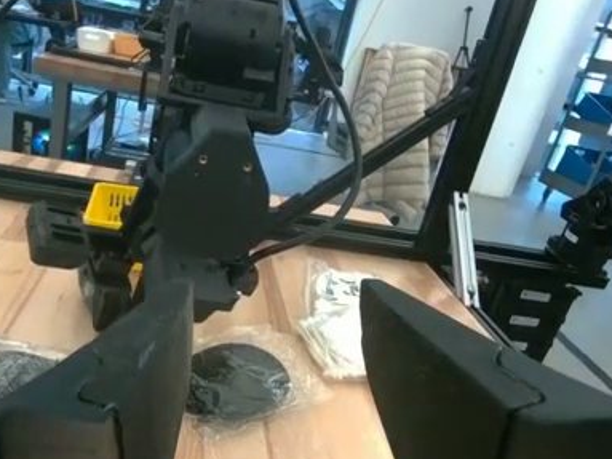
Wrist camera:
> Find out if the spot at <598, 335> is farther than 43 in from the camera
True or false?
True.
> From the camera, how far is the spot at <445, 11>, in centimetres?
About 395.5 cm.
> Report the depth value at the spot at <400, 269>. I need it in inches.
Roughly 27.8 in.
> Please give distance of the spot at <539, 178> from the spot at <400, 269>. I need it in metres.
About 4.275 m.
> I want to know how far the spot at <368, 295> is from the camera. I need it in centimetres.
About 10.4 cm.
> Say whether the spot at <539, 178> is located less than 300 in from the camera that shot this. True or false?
True.
